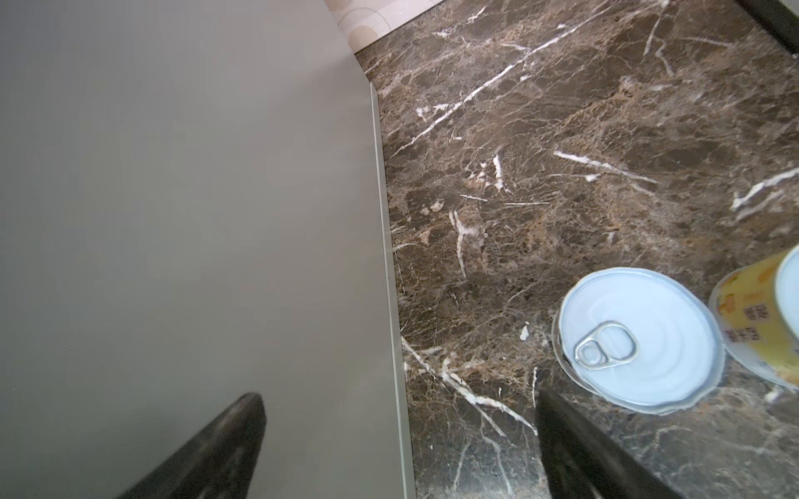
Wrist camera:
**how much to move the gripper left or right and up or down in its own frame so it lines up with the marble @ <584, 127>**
You'd move 0.184m to the right and 0.063m up.

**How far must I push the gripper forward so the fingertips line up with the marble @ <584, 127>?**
0.230m forward.

